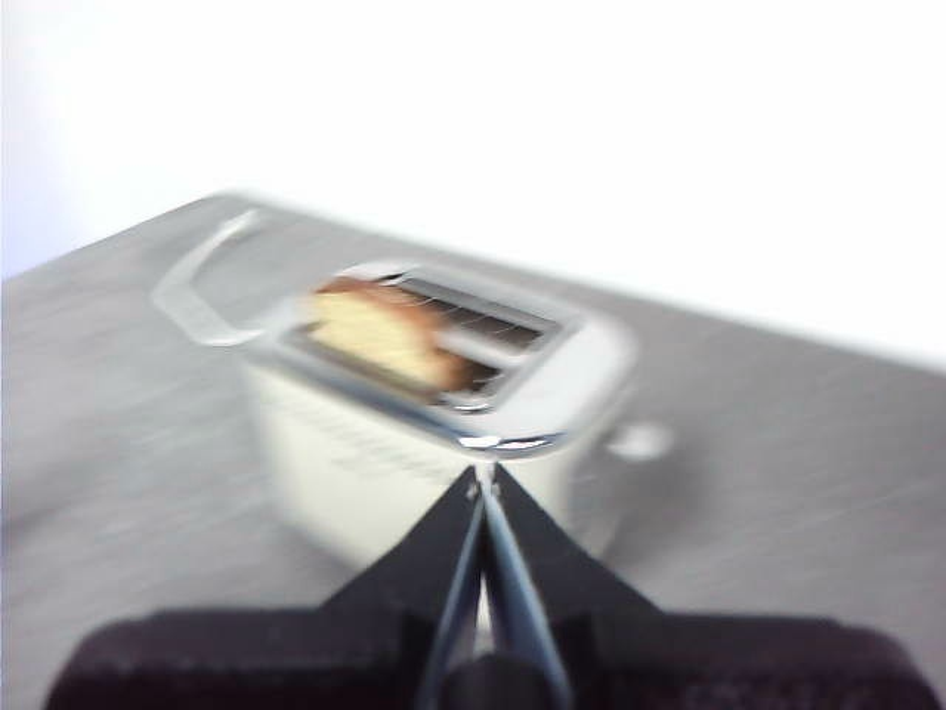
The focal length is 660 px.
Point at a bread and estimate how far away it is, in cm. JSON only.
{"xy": [382, 326], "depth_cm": 40.0}
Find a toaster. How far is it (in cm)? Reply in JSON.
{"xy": [362, 450], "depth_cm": 42.0}
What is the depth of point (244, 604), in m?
0.49
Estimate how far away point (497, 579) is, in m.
0.11
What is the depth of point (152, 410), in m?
0.68
